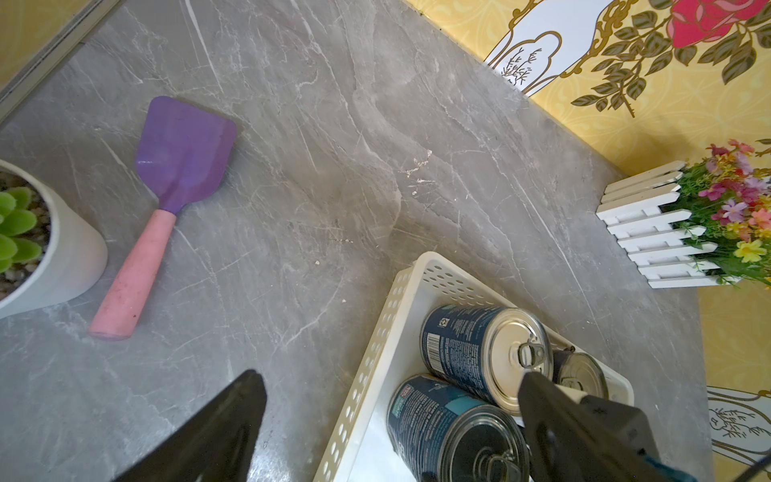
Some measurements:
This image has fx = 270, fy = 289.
Project the fingertip-to-basket at <360, 425> vector onto the approach axis: how long is it (centimetres)? Answer in JSON.
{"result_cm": 6.2}
To aim the TCP right at the basket at <360, 425>, is that up or down in the image? Answer in JSON.
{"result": "down"}
Should you shift left or right to be lined up with the white plant pot at <70, 268>? Answer in JSON.
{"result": "left"}
Which side of the fingers is the basket at <360, 425> on, and how far over (centimetres)? Answer in JSON. Positive means right.
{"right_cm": -2.2}
Which way, and how far, should the hand shift sideways to be centered on the pink handle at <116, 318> (centimetres)? Answer in JSON. Use signs: + is right.
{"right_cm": -20.4}
From the fingertips, how far forward (along the gripper axis) is the pink handle (centimetres)? Answer in JSON.
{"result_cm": 9.2}
